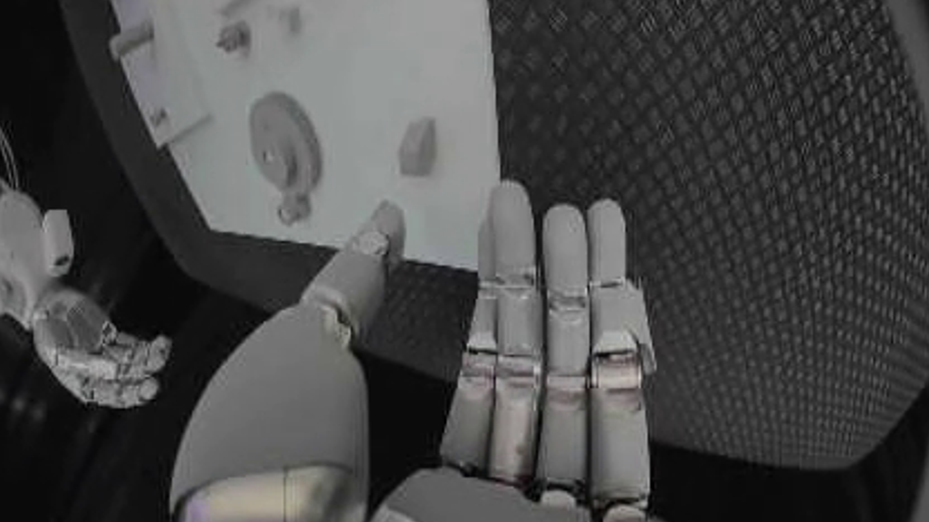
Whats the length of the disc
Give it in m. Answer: 0.074 meters.
